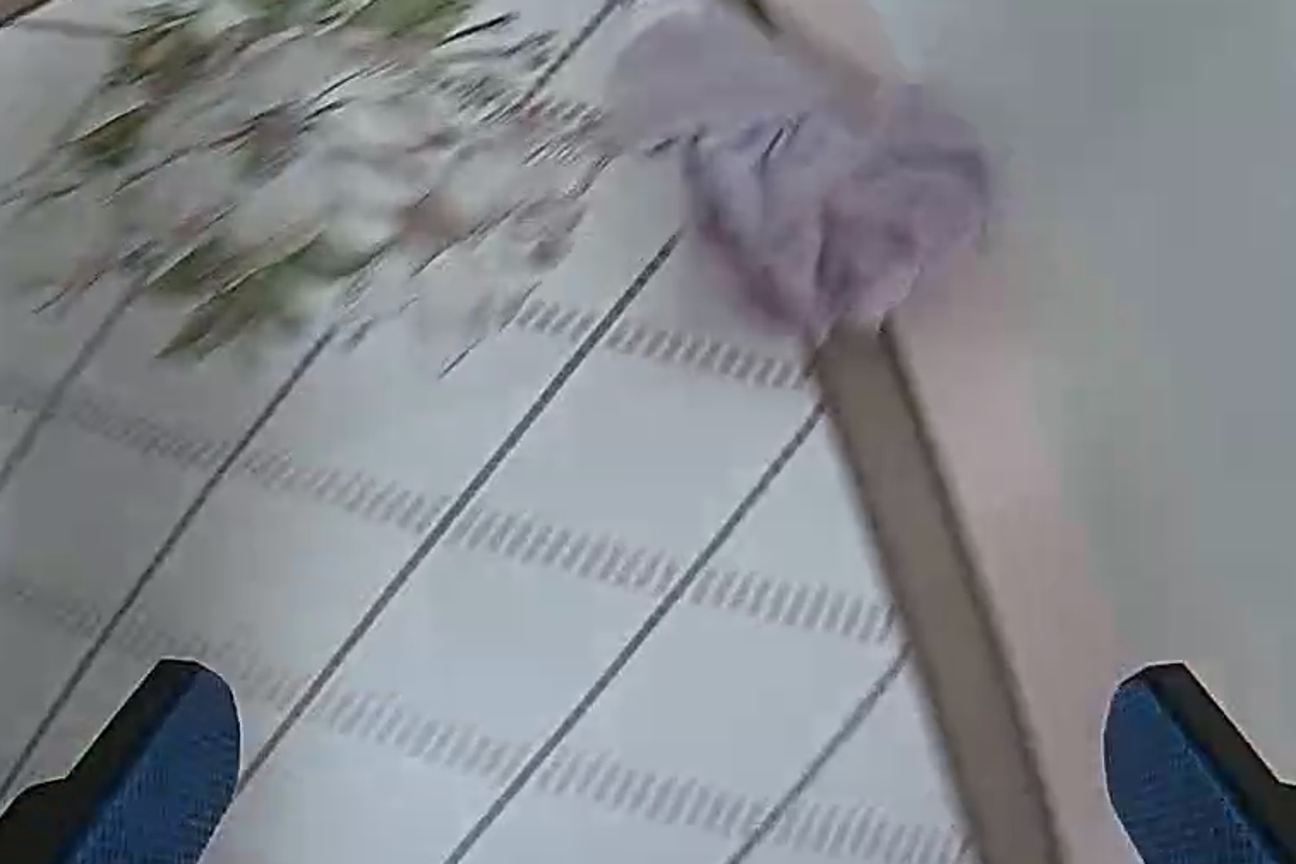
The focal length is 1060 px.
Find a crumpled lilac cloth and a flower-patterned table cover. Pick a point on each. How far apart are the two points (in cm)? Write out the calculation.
Crumpled lilac cloth: pixel (815, 177), depth: about 23.4 cm
Flower-patterned table cover: pixel (506, 580), depth: about 26.0 cm
Difference across the image: about 12.1 cm
Depth difference = 26.0 - 23.4 = 2.6 cm
Distance = sqrt(difference across the image^2 + depth difference^2) = sqrt(12.1^2 + 2.6^2) = 12.4 cm
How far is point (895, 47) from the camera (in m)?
0.278
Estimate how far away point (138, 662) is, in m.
0.257
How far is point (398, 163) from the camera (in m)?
0.274
